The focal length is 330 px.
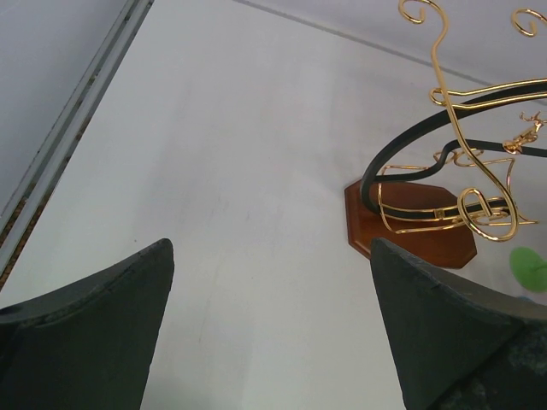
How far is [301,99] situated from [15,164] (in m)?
0.434

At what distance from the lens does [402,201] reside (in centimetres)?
52.1

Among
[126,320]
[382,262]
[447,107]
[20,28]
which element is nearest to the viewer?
[126,320]

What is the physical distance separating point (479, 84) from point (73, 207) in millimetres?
817

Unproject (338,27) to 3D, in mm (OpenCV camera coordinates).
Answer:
(131, -372, 690)

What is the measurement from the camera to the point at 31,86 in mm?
427

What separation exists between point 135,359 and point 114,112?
46.1 cm

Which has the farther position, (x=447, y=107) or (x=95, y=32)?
(x=95, y=32)

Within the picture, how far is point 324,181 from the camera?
1.704ft

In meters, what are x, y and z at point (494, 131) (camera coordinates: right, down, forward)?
(0.443, -0.149, 0.668)

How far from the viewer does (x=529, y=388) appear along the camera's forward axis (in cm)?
6.1

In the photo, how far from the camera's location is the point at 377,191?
506mm

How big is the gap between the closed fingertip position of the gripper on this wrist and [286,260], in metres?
0.307

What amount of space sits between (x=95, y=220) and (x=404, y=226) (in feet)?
1.410

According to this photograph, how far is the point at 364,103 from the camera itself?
0.613 m

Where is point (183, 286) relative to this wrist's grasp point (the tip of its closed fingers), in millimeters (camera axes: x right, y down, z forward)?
(-111, 81, 257)

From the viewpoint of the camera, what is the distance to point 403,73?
67.9 centimetres

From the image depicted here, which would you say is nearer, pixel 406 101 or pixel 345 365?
pixel 345 365

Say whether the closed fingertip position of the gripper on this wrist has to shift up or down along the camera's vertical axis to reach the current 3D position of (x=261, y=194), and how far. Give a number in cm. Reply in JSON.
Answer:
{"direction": "up", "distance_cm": 3.5}

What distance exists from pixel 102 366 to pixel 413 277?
0.306 ft

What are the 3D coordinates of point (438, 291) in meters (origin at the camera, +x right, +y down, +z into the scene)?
(0.044, 0.023, 0.088)

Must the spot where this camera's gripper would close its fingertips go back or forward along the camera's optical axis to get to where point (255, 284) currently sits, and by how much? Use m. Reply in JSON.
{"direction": "forward", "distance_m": 0.279}

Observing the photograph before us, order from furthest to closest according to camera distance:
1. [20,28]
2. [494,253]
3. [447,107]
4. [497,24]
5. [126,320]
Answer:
[497,24] → [494,253] → [20,28] → [447,107] → [126,320]

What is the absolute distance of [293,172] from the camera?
51.2 cm

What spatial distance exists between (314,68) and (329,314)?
441 mm

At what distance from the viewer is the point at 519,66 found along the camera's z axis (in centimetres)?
70.8

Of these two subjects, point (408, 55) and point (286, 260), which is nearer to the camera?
point (286, 260)
